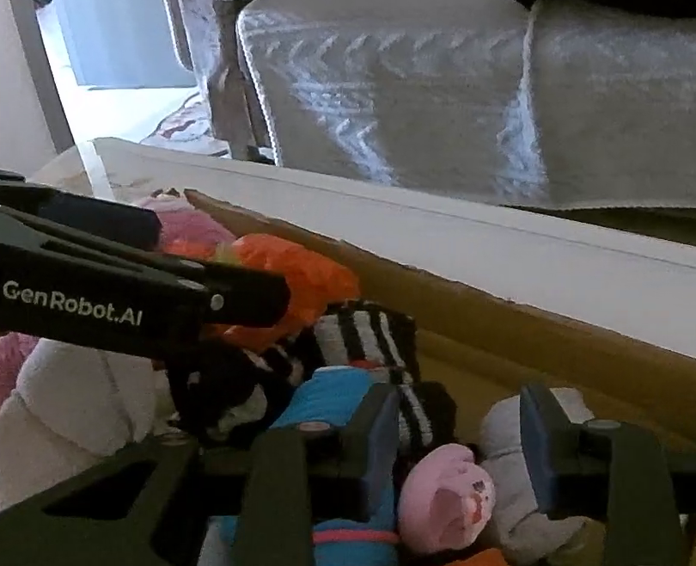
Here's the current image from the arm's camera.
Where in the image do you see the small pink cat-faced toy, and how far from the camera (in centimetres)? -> (447, 503), 17.4 centimeters
